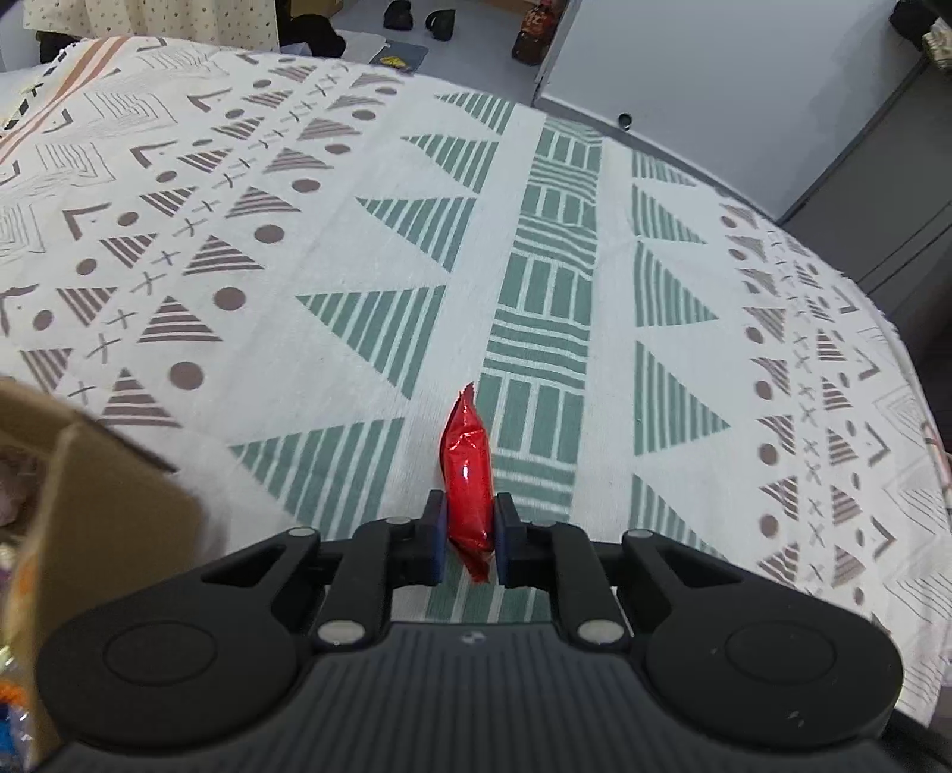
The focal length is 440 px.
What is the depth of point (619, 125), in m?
1.078
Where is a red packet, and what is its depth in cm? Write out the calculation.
Position in the image: (464, 446)
Endpoints: (444, 485), (491, 481)
Size in the image = sqrt((491 - 444)**2 + (485 - 481)**2) = 47 px
Actual size ~ 1.6 cm
Depth = focal length * actual size / size in the image = 440 * 1.6 / 47 = 15.0 cm
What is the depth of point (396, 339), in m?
0.210
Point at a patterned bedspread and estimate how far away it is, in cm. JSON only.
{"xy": [266, 264], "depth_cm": 20.9}
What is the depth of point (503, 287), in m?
0.240
